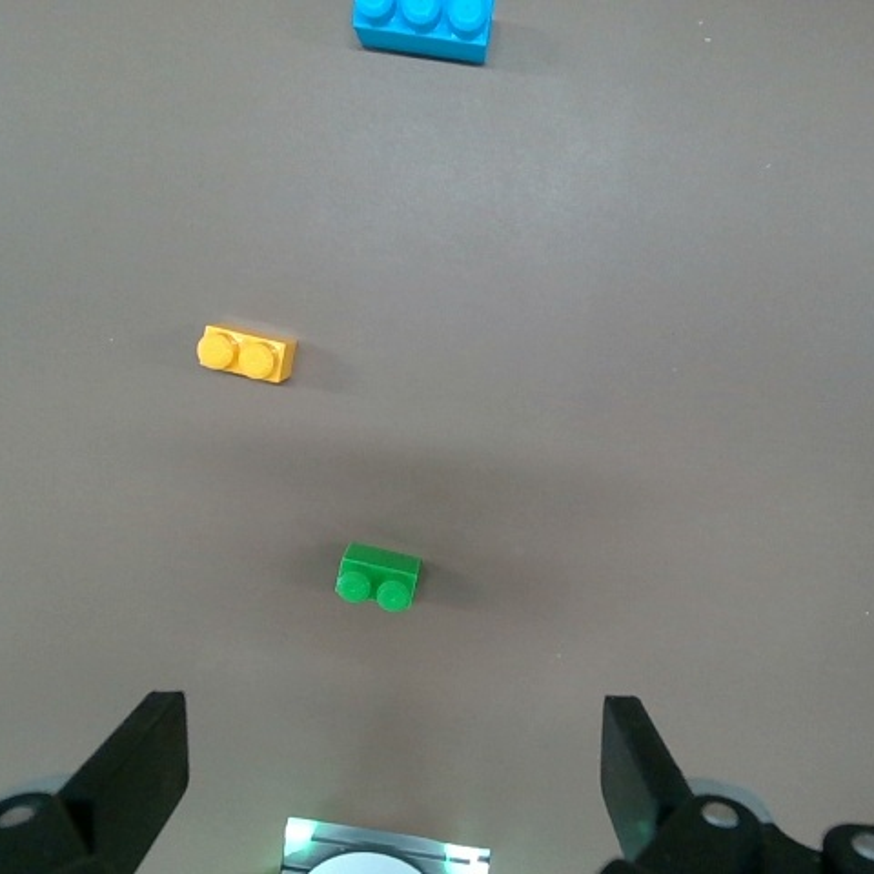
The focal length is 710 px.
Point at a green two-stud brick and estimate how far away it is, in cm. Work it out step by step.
Location: (374, 574)
Edge pixels: (339, 569), (415, 587)
Apparent span = √((415 − 339)² + (587 − 569)²) = 78 px
Physical span ≈ 6.3 cm
Depth = focal length × physical span / apparent span = 710 × 6.3 / 78 = 57.3 cm
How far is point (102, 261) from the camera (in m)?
0.56
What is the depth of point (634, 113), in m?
0.52
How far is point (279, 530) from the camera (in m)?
0.60
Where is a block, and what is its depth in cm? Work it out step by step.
Location: (434, 28)
Edge pixels: (357, 32), (488, 32)
Apparent span = 488 − 357 = 131 px
Physical span ≈ 9.2 cm
Depth = focal length × physical span / apparent span = 710 × 9.2 / 131 = 49.9 cm
